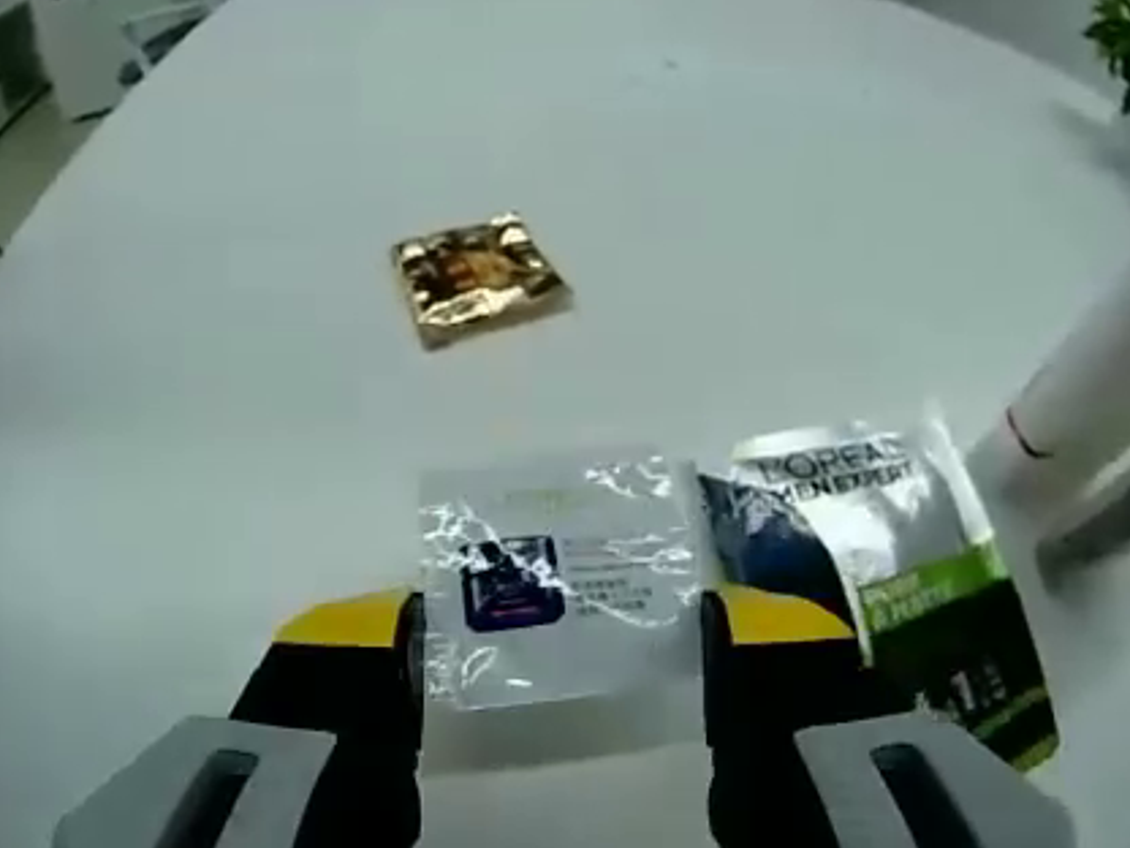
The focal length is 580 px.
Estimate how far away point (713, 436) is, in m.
0.196
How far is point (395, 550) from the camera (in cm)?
16.5
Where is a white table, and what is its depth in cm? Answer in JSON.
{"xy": [707, 139], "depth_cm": 33.4}
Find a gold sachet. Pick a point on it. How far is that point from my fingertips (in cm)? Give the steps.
Where the fingertips would meet: at (533, 571), depth ≈ 12.4 cm
Gold sachet: at (484, 281), depth ≈ 23.9 cm
Ahead = object depth − fingertip depth = 23.9 − 12.4 = 11.5 cm
Right of the fingertips ≈ -2.3 cm
Down from the fingertips ≈ -7.9 cm
Distance = √(ahead² + right² + down²) = √(11.5² + (-2.3)² + (-7.9)²) = 14.1 cm
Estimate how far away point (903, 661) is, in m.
0.137
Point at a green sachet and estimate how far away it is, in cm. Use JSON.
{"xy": [900, 563], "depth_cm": 15.9}
